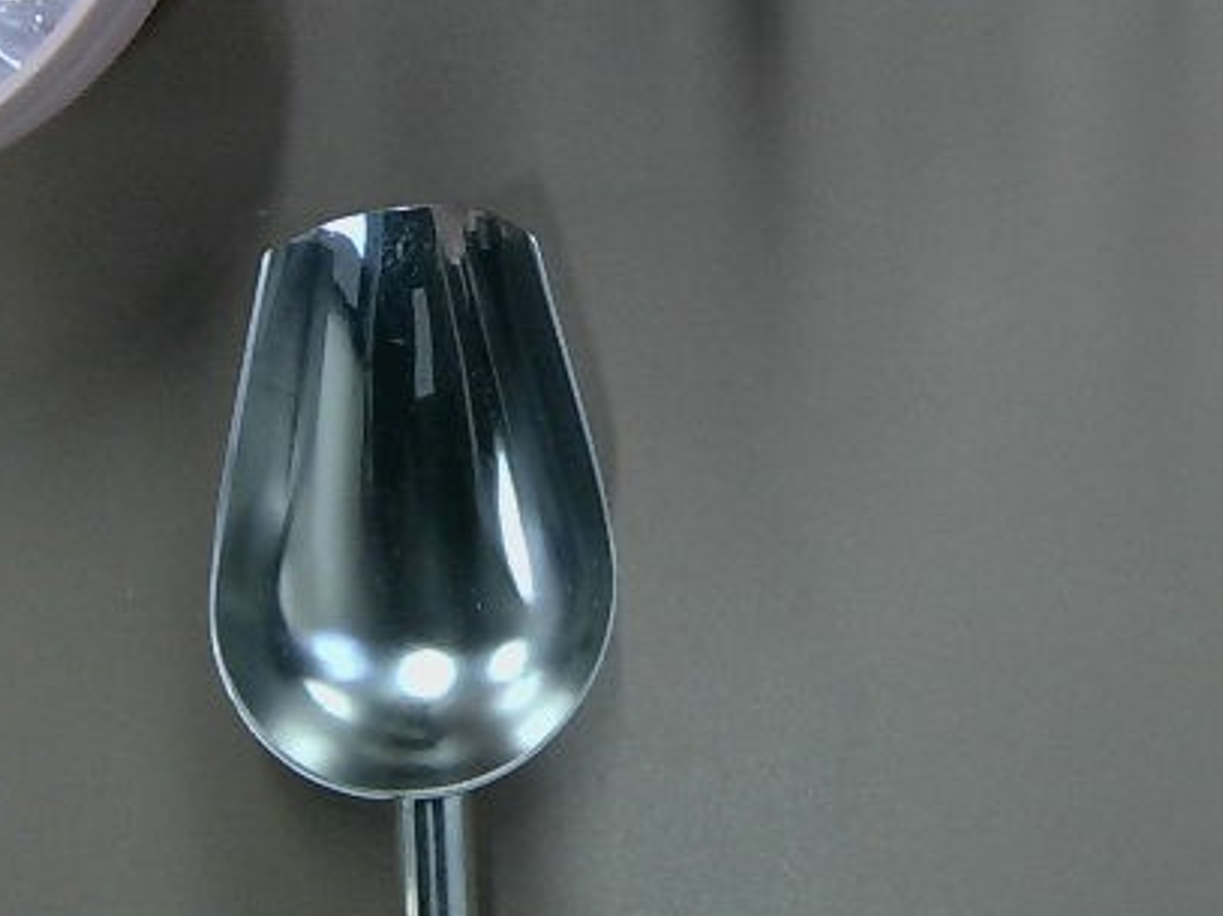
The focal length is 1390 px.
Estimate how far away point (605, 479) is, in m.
0.38
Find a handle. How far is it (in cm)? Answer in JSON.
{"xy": [437, 851], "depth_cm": 33.2}
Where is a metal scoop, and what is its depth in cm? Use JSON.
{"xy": [410, 548], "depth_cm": 35.1}
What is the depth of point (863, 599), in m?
0.38
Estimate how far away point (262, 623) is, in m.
0.34
